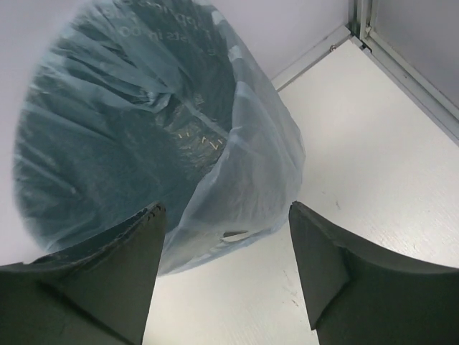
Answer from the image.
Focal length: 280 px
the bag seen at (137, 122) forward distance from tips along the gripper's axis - 209 mm
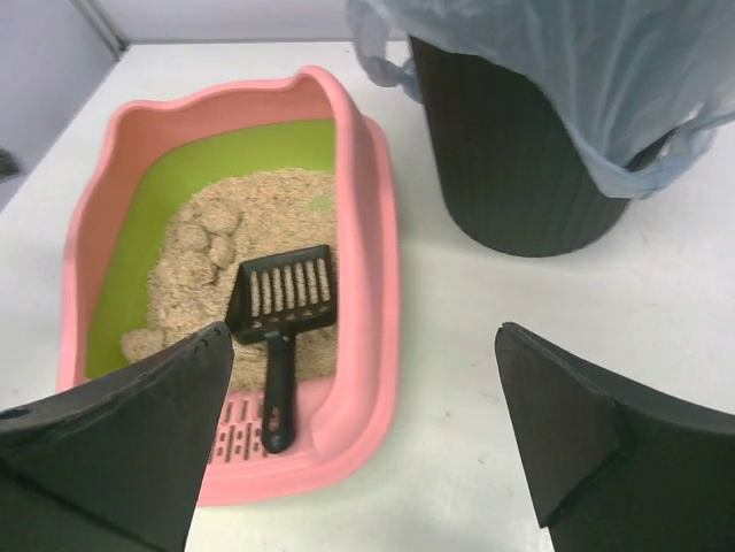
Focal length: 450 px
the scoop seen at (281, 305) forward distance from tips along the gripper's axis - 172 mm
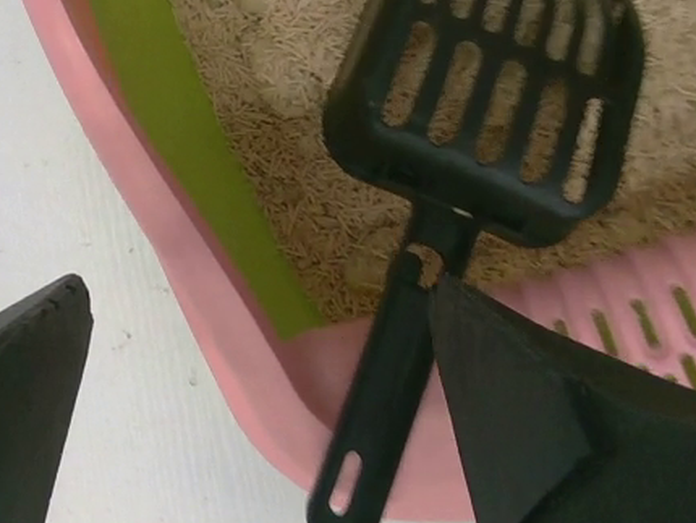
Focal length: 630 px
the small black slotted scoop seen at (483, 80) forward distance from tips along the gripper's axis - 79 mm
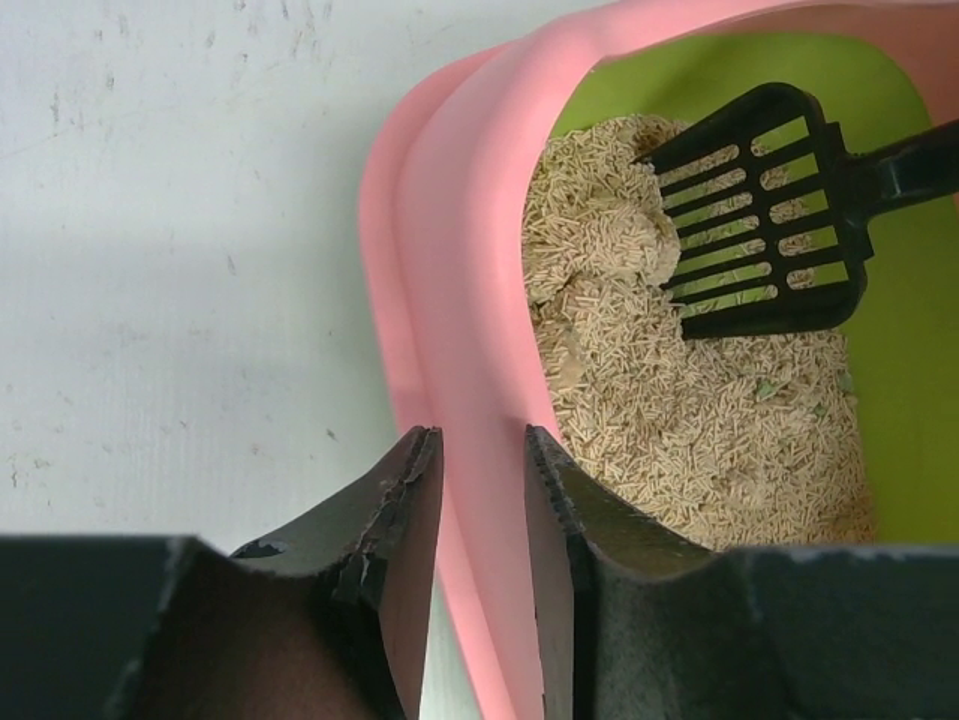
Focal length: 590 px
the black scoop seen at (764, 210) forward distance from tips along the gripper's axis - 132 mm
